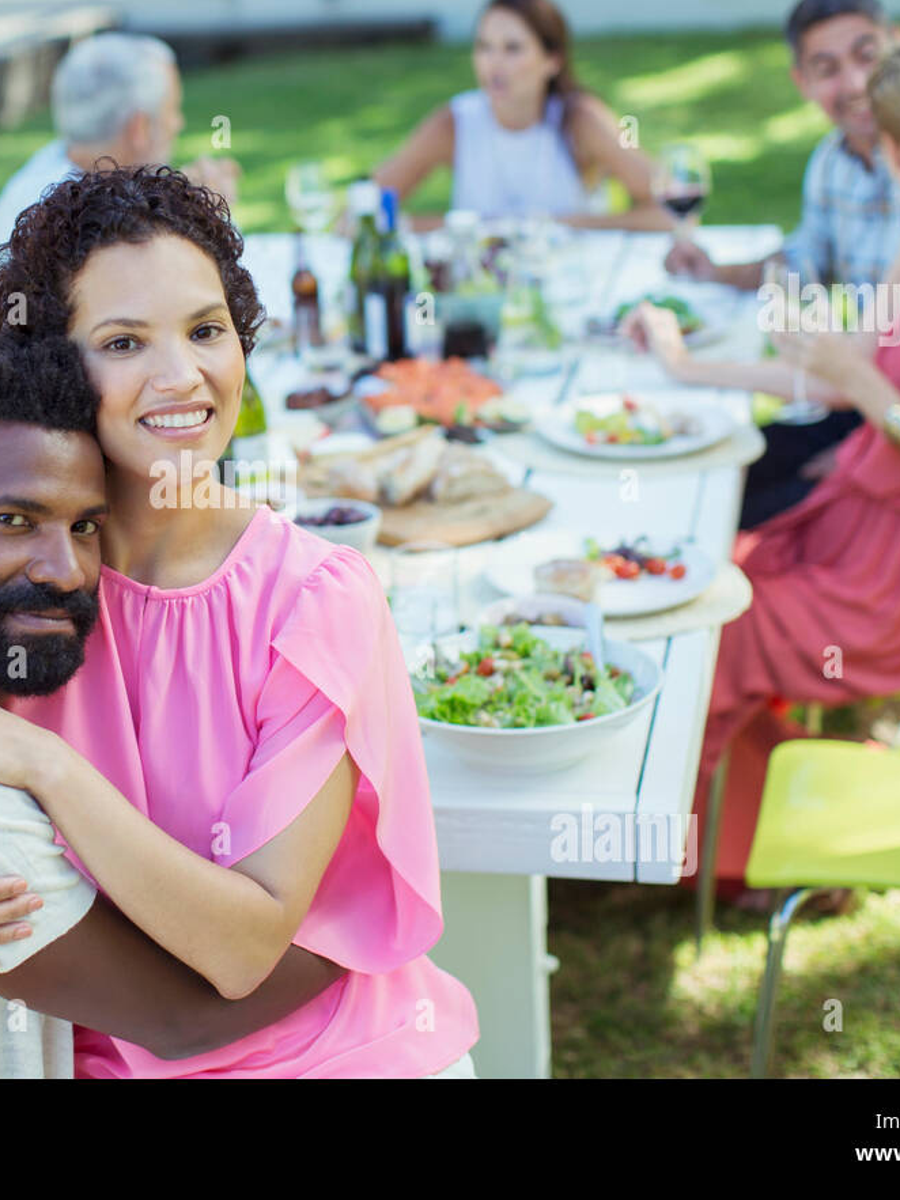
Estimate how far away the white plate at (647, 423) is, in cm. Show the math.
Endpoints: (532, 426), (737, 426)
Physical span ≈ 38.3 cm
Apparent span = 737 − 532 = 205 px
Focal length ≈ 1780 px
Depth = focal length × physical span / apparent span = 1780 × 38.3 / 205 = 332.6 cm
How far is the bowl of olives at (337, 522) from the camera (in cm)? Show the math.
Endpoints: (298, 507), (378, 532)
Physical span ≈ 13.1 cm
Apparent span = √((378 − 298)² + (532 − 507)²) = 84 px
Depth = focal length × physical span / apparent span = 1780 × 13.1 / 84 = 277.6 cm
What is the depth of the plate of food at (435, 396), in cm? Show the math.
Endpoints: (368, 409), (522, 405)
Physical span ≈ 30.8 cm
Apparent span = √((522 − 368)² + (409 − 405)²) = 154 px
Depth = focal length × physical span / apparent span = 1780 × 30.8 / 154 = 356.0 cm
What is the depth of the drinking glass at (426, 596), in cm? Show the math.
Endpoints: (426, 547), (426, 642)
Physical span ≈ 14.1 cm
Apparent span = 642 − 547 = 95 px
Depth = focal length × physical span / apparent span = 1780 × 14.1 / 95 = 264.2 cm
